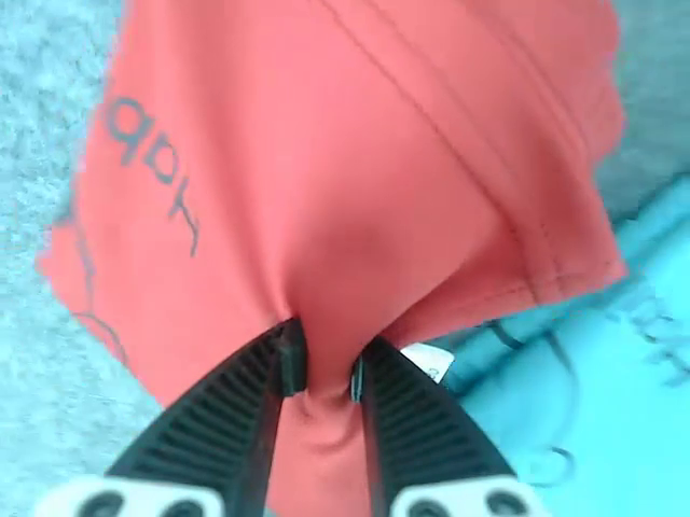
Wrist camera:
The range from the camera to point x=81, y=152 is 6.9 inches.
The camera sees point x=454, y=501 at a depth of 2.9 inches.
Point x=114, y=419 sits 9.0 inches from the camera.
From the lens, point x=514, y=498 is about 2.9 inches away.
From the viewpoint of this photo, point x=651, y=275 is 6.6 inches away.
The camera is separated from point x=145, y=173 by 6.7 inches.
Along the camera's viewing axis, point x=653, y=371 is 7.1 inches out.
